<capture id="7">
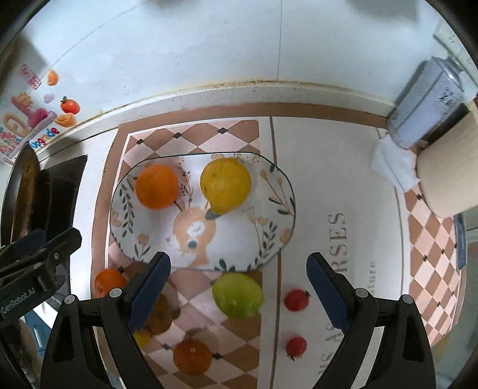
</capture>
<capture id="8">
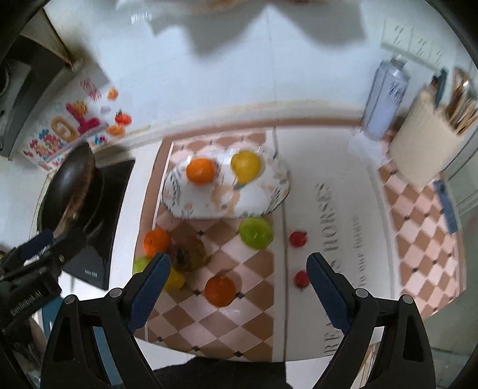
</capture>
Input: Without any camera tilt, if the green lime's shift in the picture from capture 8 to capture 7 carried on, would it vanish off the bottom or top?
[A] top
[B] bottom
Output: B
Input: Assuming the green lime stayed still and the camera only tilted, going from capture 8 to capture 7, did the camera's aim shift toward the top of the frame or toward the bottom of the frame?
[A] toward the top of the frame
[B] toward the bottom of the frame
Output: A
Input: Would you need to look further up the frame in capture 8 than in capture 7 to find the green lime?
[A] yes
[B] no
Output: A
